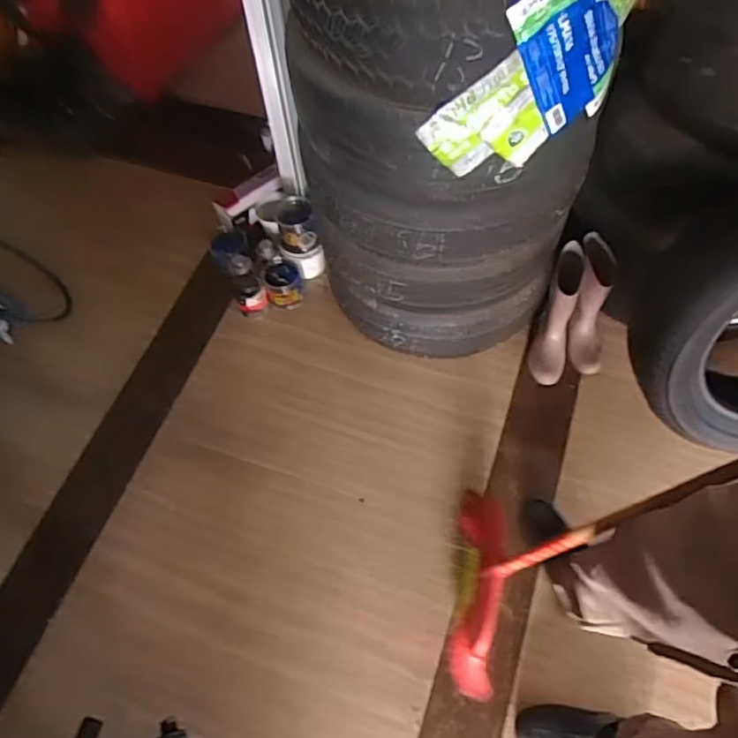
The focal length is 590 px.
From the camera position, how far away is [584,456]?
1.373 m

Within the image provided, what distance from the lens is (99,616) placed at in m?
1.217

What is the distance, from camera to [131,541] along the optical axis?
129.8cm

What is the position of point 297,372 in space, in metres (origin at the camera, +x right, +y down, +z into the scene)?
(-0.179, 0.008, 1.482)

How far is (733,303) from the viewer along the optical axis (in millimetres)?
994

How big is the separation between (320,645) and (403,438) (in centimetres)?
49.1

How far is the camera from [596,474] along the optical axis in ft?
4.408

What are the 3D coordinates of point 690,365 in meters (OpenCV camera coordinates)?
(0.616, -0.008, 1.126)

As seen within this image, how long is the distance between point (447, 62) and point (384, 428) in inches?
33.48

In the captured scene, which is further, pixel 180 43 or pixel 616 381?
pixel 180 43

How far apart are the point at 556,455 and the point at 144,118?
5.194 feet

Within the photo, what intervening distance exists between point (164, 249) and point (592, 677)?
148.8 centimetres

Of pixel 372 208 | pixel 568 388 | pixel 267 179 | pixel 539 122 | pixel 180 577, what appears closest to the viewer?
pixel 539 122

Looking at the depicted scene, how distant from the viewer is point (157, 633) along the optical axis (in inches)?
47.33

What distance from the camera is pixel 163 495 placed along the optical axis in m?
1.351

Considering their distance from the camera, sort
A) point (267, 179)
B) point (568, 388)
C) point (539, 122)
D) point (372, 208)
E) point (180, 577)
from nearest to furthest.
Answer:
1. point (539, 122)
2. point (372, 208)
3. point (180, 577)
4. point (568, 388)
5. point (267, 179)

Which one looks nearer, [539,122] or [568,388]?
[539,122]

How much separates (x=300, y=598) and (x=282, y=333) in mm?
653

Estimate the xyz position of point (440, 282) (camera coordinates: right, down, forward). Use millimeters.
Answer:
(151, -181, 1238)

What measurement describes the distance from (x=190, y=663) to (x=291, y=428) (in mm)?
536

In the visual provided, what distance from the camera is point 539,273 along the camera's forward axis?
1.333 metres

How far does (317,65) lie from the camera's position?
0.892m

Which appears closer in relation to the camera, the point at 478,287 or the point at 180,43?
the point at 478,287
